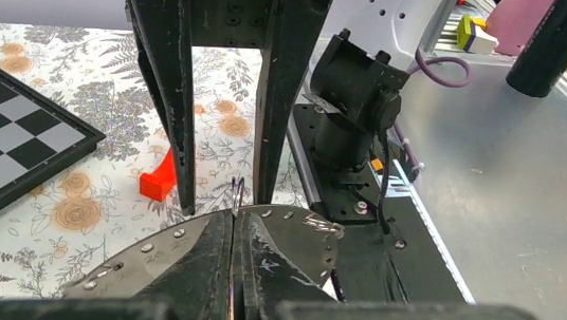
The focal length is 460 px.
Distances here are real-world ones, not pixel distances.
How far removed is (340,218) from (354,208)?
2.3 centimetres

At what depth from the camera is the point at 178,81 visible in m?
0.146

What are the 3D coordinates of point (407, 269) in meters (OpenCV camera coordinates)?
(0.119, 0.107, 0.450)

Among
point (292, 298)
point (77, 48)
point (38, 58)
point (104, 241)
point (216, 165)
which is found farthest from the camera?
point (77, 48)

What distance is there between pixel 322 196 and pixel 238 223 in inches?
14.55

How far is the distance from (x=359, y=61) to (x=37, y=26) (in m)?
0.496

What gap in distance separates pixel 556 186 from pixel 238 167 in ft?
1.341

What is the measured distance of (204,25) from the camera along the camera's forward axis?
188 millimetres

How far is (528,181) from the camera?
1.967 feet

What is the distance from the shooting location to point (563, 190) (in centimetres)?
59.9

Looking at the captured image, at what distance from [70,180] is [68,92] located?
15.6 centimetres

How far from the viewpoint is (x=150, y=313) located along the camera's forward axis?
3.3 centimetres

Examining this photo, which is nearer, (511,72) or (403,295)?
(403,295)

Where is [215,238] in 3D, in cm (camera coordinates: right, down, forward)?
(-1.7, 2.0, 11.3)

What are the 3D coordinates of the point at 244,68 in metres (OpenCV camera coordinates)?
(-0.059, -0.136, 0.673)

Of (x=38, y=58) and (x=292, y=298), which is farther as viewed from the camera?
(x=38, y=58)

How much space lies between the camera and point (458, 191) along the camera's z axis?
557 mm

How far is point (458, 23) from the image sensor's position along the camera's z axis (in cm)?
91.7

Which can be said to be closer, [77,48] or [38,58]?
[38,58]

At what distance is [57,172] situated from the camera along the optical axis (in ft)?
1.460

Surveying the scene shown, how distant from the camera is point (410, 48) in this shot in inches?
17.02

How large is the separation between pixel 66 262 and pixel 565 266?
1.644 ft

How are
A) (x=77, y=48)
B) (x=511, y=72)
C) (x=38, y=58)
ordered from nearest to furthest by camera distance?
(x=38, y=58), (x=77, y=48), (x=511, y=72)
